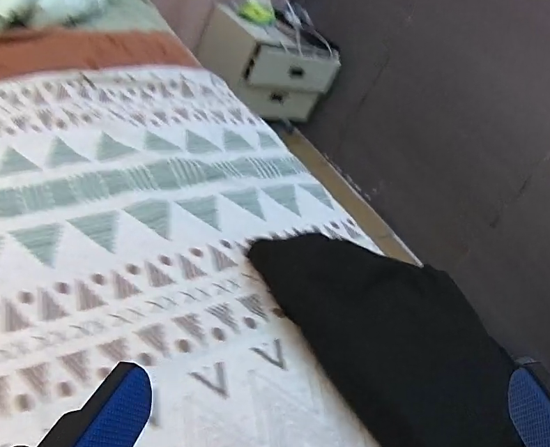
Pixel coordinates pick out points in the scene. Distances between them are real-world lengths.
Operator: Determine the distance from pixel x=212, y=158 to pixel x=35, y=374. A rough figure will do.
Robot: 448 mm
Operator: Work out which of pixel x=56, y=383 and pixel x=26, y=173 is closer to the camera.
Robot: pixel x=56, y=383
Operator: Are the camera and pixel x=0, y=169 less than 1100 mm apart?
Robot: yes
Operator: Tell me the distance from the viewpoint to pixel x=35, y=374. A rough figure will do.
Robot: 345 mm
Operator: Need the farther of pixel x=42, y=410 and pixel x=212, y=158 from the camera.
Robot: pixel x=212, y=158
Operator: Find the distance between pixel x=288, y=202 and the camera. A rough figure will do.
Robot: 686 mm
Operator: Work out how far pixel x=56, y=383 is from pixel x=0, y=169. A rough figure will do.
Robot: 332 mm
